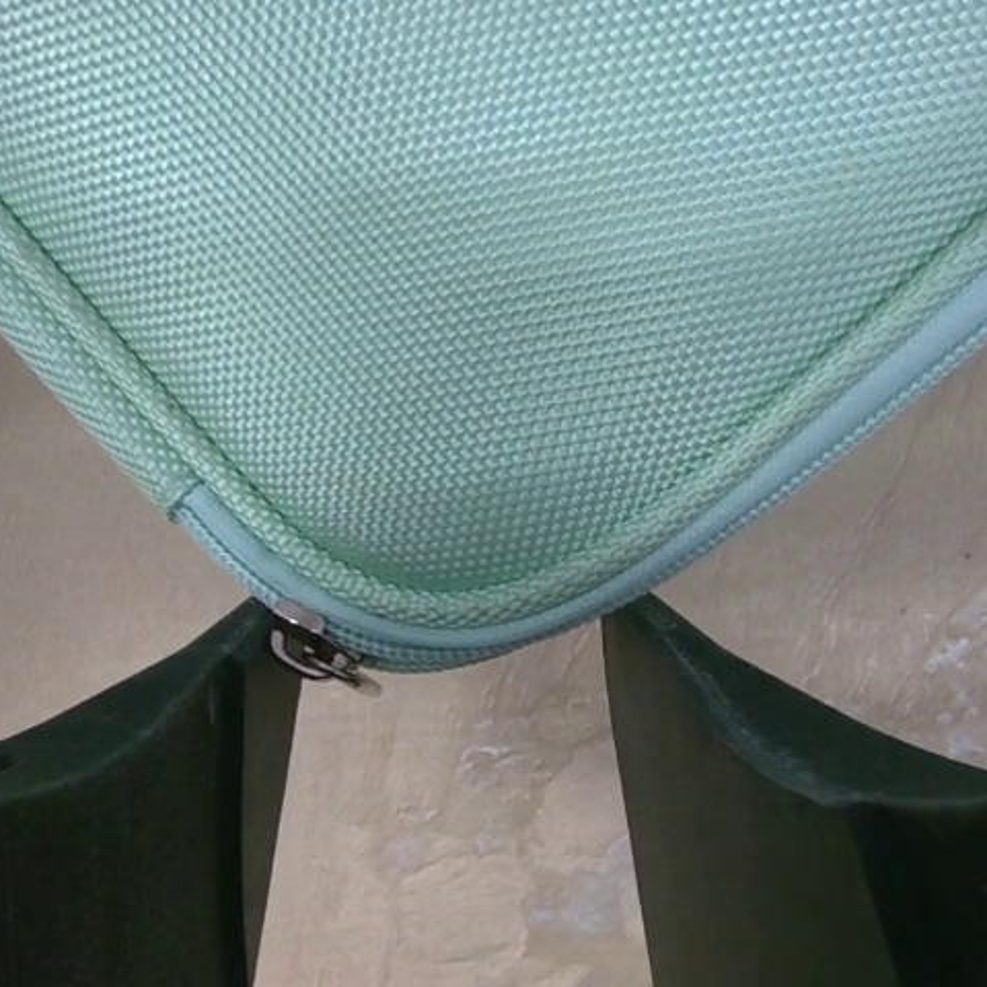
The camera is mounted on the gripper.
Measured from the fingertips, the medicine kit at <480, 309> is 5.9 centimeters away.
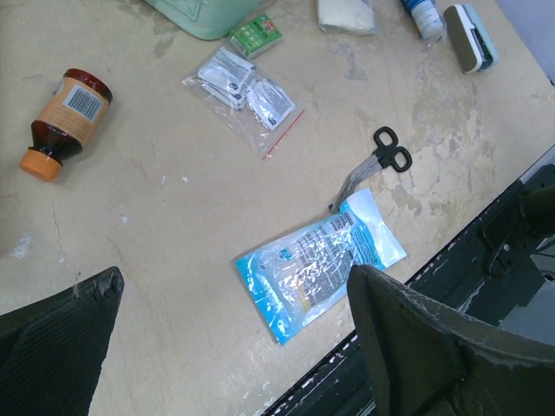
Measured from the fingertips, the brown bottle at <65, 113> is 25.2 centimeters away.
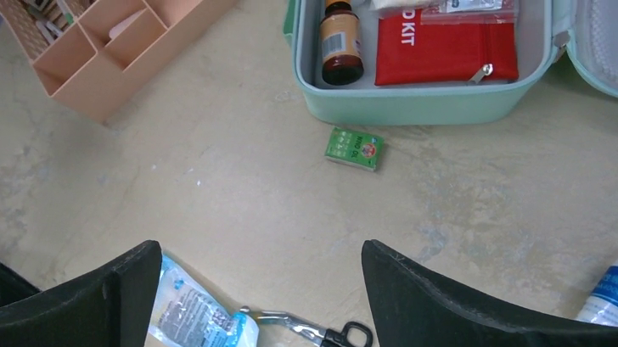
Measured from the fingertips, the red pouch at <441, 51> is 34.1 centimeters away.
